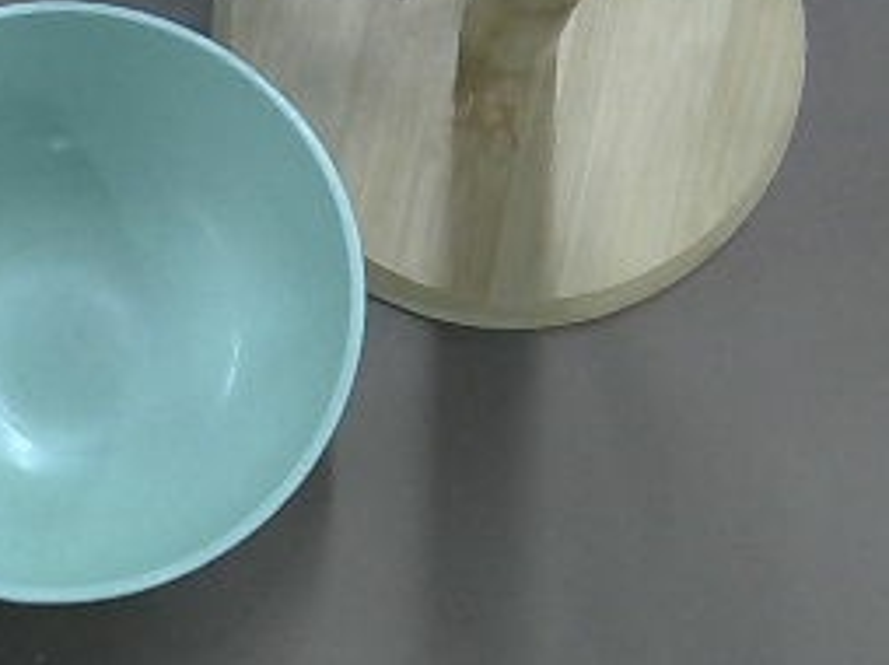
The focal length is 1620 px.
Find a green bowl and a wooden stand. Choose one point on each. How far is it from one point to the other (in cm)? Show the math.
Green bowl: at (54, 271), depth ~ 39.8 cm
Wooden stand: at (523, 1), depth ~ 35.9 cm
Offset across the image ~ 12.2 cm
Depth offset = 39.8 - 35.9 = 3.9 cm
Total distance = sqrt(offset across the image**2 + depth offset**2) = sqrt(12.2**2 + 3.9**2) = 12.8 cm
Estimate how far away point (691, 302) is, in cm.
40.4
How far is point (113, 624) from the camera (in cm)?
39.4
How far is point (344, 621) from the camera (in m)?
0.393
